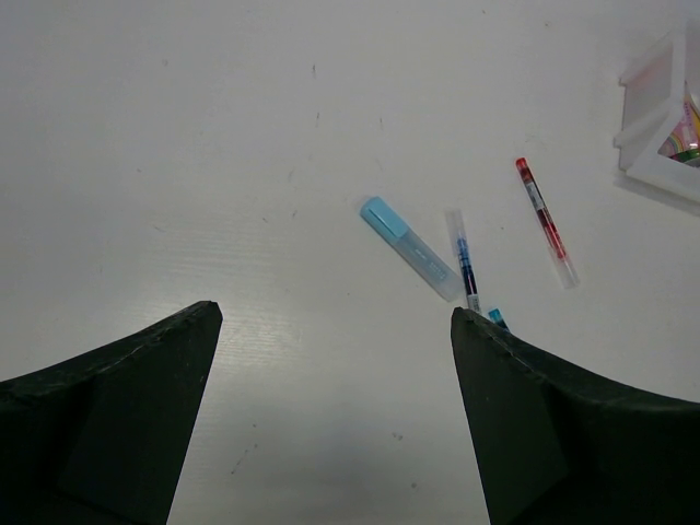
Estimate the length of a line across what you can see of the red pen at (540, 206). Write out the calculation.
True size ≈ 14.1 cm
Edges: (521, 157), (573, 286)
Apparent size = √((573 - 521)² + (286 - 157)²) = 139 px
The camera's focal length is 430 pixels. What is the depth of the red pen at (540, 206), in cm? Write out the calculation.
Distance = focal length · true size / apparent size = 430 · 14.1 / 139 = 43.6 cm
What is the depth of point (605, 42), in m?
0.518
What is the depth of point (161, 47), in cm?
40.6
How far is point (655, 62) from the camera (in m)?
0.465
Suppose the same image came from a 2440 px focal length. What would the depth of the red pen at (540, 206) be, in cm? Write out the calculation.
Distance = focal length · true size / apparent size = 2440 · 14.1 / 139 = 247.5 cm
